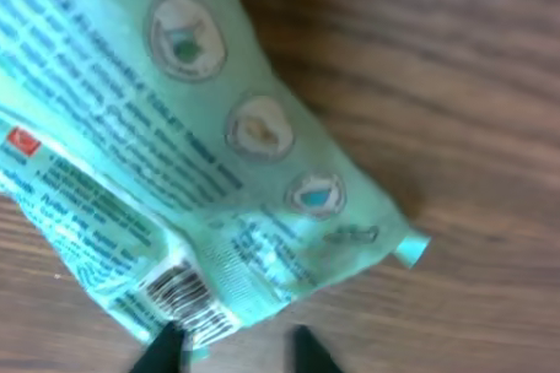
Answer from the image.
**Would someone who claims the green packet located at (89, 90) lies left of the image centre be mistaken? Format: JSON**
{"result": "no"}

**What sign is the green packet located at (89, 90)'s horizontal offset from centre if leftward counts as positive, positive or negative? Format: JSON**
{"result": "positive"}

**Suppose the planner mirrors the frame horizontally. Which side, right or left, holds the barcode located at (179, 292)? Format: JSON**
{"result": "right"}

